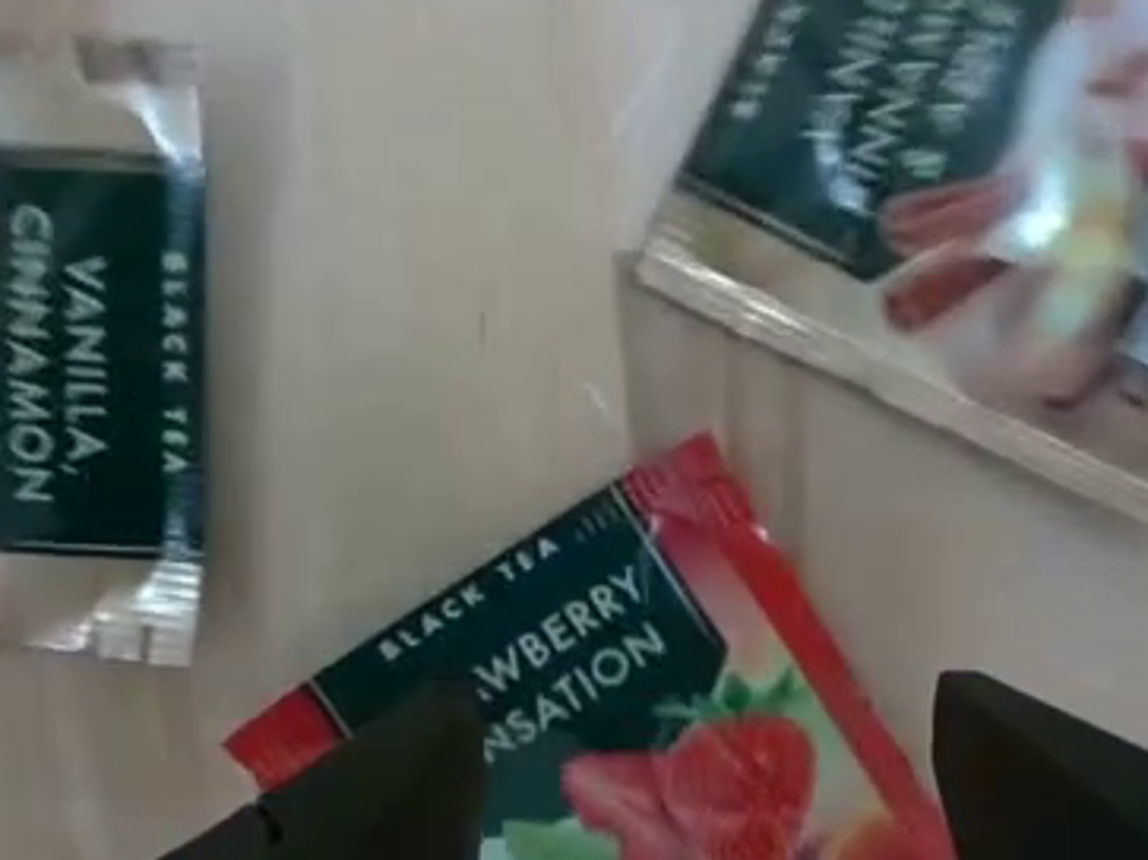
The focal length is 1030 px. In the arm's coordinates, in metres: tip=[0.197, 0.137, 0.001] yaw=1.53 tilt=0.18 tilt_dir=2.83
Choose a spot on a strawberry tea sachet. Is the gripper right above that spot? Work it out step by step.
Strawberry tea sachet: at (659, 795)
Spot straight below the gripper: (697, 668)
Offset right in the image ≈ -0.004 m
Offset up in the image ≈ -0.015 m
Image right, in the arm's axes = (cos(yaw), sin(yaw)) = (cos(1.53), sin(1.53)) = (0.041, 0.999)
Image up, in the arm's axes = (-sin(yaw), cos(yaw)) = (-0.999, 0.041)
Move = offset right × image right + offset up × image up = -0.004 × (0.041, 0.999) + (-0.015) × (-0.999, 0.041) = (0.015, -0.005) m
New position = tip + move = (0.197, 0.137) + (0.015, -0.005) = (0.212, 0.132) m
Distance to move = √(0.015² + (-0.005)²) = 0.016 m
Lined up (within 0.02 m)? 0.016 < 0.02, so yes
